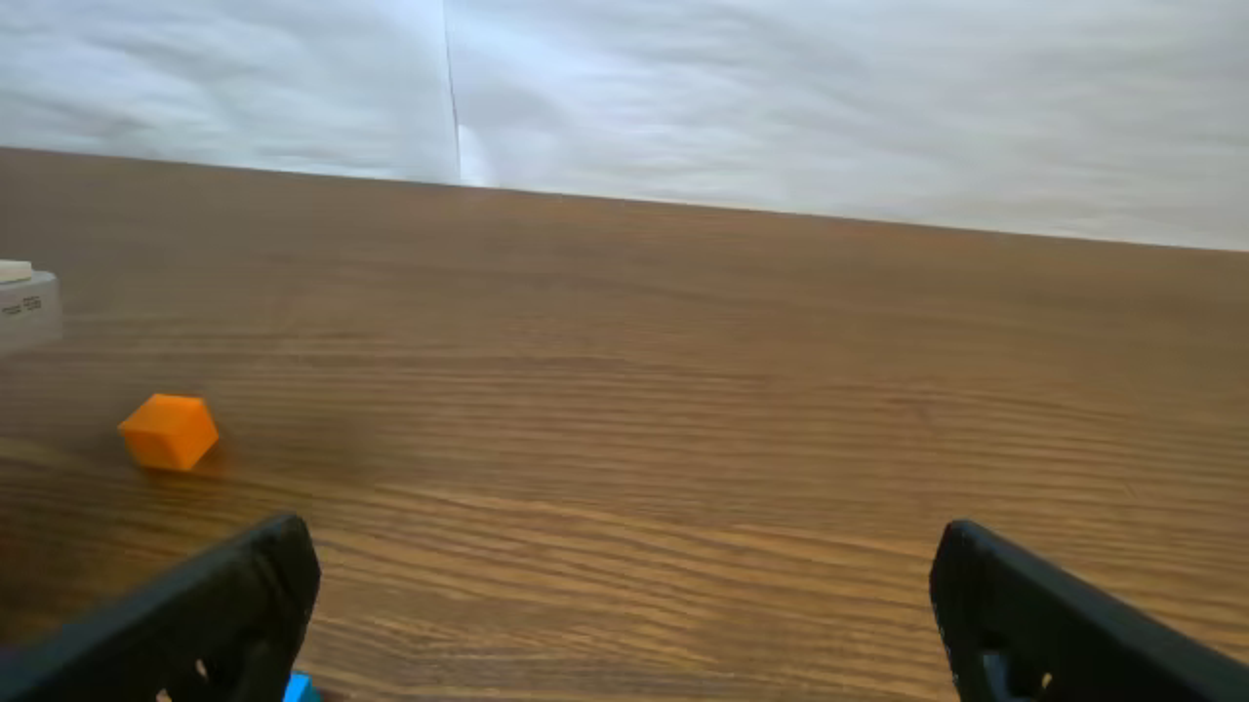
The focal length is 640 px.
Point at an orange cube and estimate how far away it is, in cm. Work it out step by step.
Position in the image: (166, 429)
Edge pixels: (138, 461), (203, 402)
Apparent size = √((203 − 138)² + (461 − 402)²) = 88 px
Real size ≈ 4.1 cm
Distance = focal length × real size / apparent size = 640 × 4.1 / 88 = 29.8 cm
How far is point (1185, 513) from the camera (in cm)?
31.6
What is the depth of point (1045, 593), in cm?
7.6
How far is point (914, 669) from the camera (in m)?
0.246
